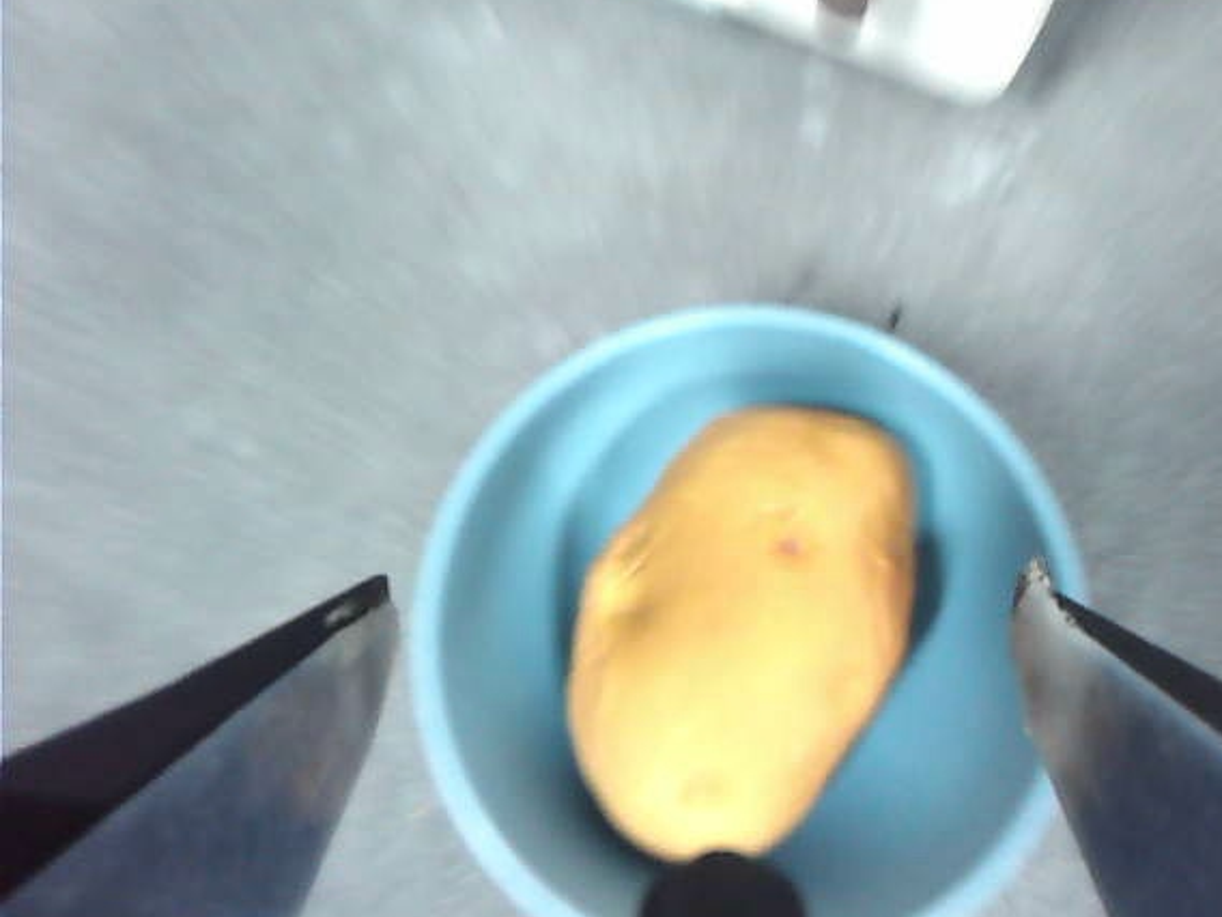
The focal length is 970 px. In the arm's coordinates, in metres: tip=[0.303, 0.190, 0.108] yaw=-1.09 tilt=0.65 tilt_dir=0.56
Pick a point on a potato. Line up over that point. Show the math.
Potato: pixel (747, 605)
Spot straight below the gripper: (717, 624)
Gap right in the image ≈ 0.005 m
Gap up in the image ≈ 0.003 m
Image right, in the arm's axes = (cos(yaw), sin(yaw)) = (cos(-1.09), sin(-1.09)) = (0.462, -0.887)
Image up, in the arm's axes = (-sin(yaw), cos(yaw)) = (0.887, 0.462)
Move = gap right × image right + gap up × image up = 0.005 × (0.462, -0.887) + 0.003 × (0.887, 0.462) = (0.005, -0.003) m
Target = tip + move = (0.303, 0.190) + (0.005, -0.003) = (0.308, 0.187) m
Distance to move = √(0.005² + (-0.003)²) = 0.006 m
Lined up before the move (within 0.02 m)? 0.006 < 0.02, so yes
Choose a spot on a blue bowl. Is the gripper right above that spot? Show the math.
Blue bowl: pixel (934, 806)
Spot straight below the gripper: (717, 624)
Gap right in the image ≈ 0.041 m
Gap up in the image ≈ -0.033 m
Image right, in the arm's axes = (cos(yaw), sin(yaw)) = (cos(-1.09), sin(-1.09)) = (0.462, -0.887)
Image up, in the arm's axes = (-sin(yaw), cos(yaw)) = (0.887, 0.462)
Move = gap right × image right + gap up × image up = 0.041 × (0.462, -0.887) + (-0.033) × (0.887, 0.462) = (-0.010, -0.052) m
Target = tip + move = (0.303, 0.190) + (-0.010, -0.052) = (0.293, 0.138) m
Distance to move = √((-0.010)² + (-0.052)²) = 0.053 m
Lined up (within 0.02 m)? 0.053 ≥ 0.02, so no
